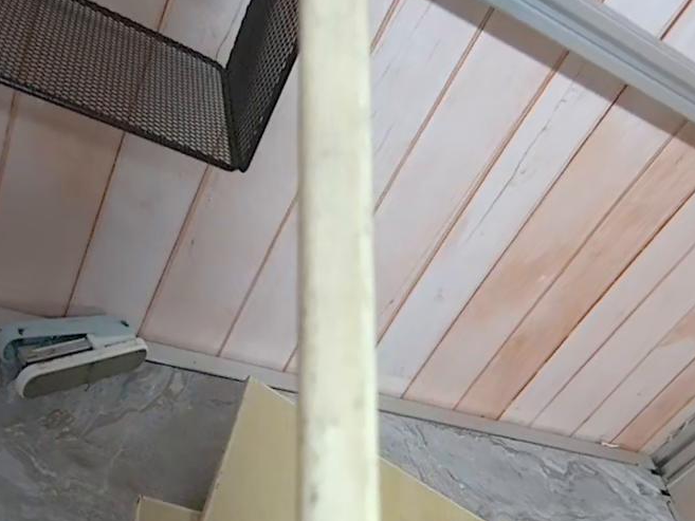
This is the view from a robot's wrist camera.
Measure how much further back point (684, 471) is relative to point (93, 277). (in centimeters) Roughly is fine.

The offset in depth of point (684, 471) relative to point (93, 277) is 33 centimeters.

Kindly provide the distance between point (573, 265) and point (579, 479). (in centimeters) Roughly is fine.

The actual distance between point (573, 265) and point (579, 479) is close to 24 centimeters.

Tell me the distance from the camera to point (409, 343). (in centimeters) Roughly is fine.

The z-distance from the camera to point (409, 343) is 70 centimeters.

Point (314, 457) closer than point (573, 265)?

yes

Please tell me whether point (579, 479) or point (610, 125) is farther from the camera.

Seen from the camera, of point (579, 479) and point (610, 125) the further one is point (579, 479).

